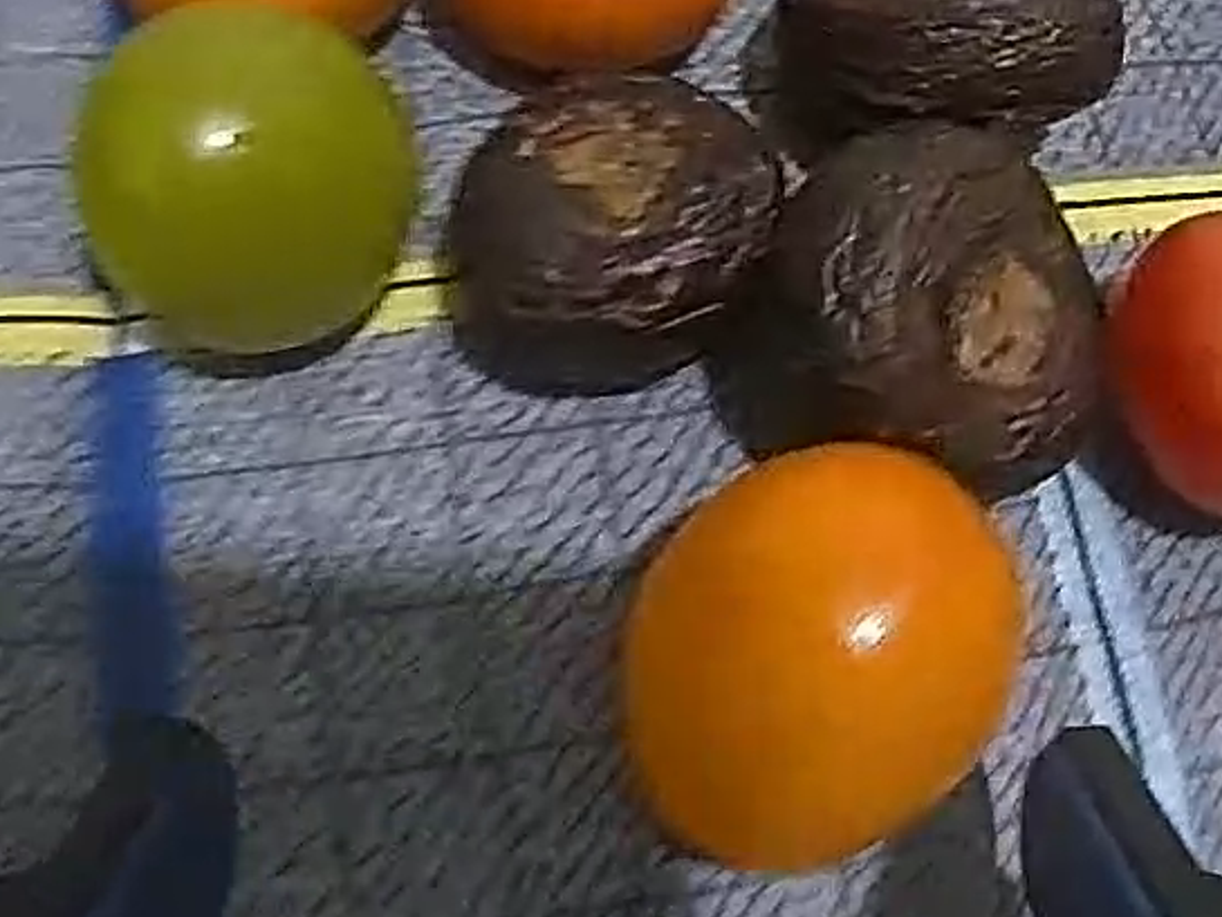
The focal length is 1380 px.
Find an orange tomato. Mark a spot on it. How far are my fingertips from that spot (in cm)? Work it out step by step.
Where the fingertips would meet: at (620, 738), depth ≈ 13.1 cm
Orange tomato: at (817, 653), depth ≈ 11.0 cm
Ahead = object depth - fingertip depth = 11.0 - 13.1 = -2.1 cm
Right of the fingertips ≈ 1.6 cm
Down from the fingertips ≈ -1.3 cm
Total distance = sqrt(ahead^2 + right^2 + down^2) = sqrt((-2.1)^2 + 1.6^2 + (-1.3)^2) = 2.9 cm
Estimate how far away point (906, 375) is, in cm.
12.7
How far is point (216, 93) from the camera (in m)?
0.124
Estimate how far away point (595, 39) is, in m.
0.153
